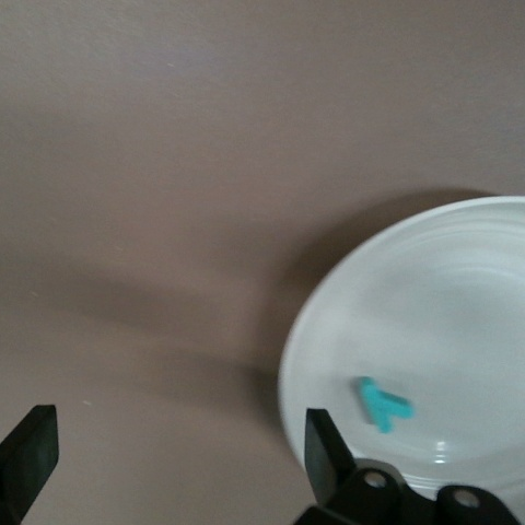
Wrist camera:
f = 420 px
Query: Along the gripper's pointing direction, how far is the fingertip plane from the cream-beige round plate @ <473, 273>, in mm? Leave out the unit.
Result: 58
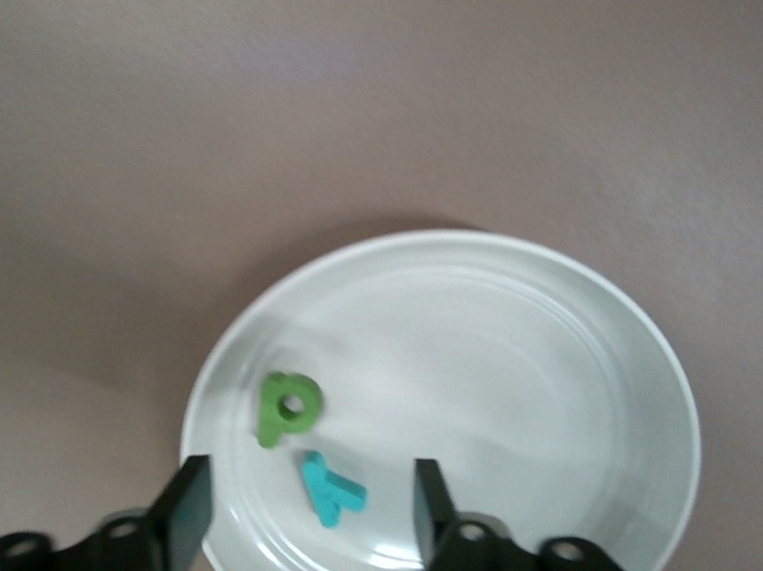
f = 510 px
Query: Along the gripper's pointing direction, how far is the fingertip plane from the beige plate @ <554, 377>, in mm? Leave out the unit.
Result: 40
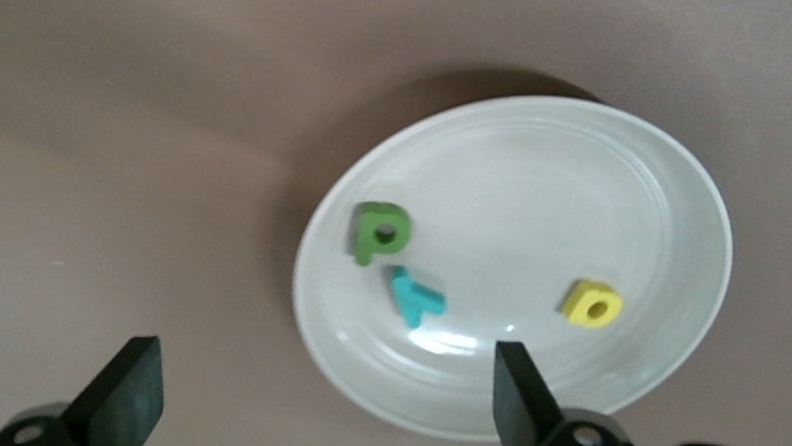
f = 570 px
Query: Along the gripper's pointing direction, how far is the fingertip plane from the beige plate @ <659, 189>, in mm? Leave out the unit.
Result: 92
